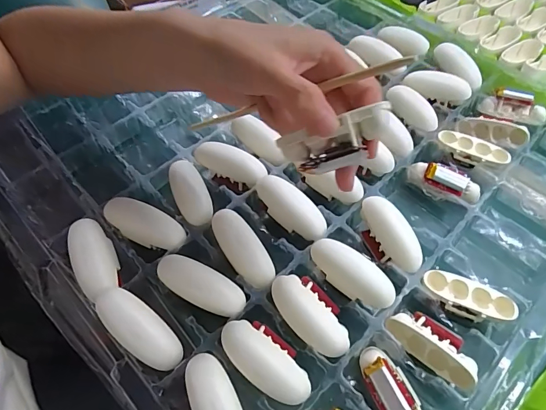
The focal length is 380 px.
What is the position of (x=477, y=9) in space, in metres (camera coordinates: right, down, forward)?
(0.265, -0.252, 0.484)

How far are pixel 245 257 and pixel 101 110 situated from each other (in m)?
0.25

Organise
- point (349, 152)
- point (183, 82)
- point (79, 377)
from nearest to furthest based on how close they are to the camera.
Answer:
point (349, 152), point (183, 82), point (79, 377)

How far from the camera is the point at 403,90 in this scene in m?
0.38

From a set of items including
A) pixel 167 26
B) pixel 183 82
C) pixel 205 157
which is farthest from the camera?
pixel 205 157

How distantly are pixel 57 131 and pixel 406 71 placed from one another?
36.5cm

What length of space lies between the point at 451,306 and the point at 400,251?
0.05 meters

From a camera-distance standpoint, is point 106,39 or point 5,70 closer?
point 106,39

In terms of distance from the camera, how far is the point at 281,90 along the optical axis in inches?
7.48

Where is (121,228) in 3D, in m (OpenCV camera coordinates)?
(-0.117, 0.018, 0.302)

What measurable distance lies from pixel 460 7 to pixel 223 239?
45.0 cm

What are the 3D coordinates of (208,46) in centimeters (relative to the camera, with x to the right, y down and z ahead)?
(-3.5, -8.7, 21.2)

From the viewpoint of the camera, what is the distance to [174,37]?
0.751 feet

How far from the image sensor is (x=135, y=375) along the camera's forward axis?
0.781 feet

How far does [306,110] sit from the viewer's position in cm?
18.9

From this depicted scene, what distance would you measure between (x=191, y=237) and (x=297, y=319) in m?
0.10

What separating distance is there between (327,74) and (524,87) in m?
0.28

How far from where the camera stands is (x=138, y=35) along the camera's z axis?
250mm

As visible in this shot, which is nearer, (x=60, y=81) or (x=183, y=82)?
(x=183, y=82)

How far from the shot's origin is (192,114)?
39.7cm

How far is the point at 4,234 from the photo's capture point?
1.056 ft

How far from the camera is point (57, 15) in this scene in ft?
0.93

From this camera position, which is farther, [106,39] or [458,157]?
[458,157]
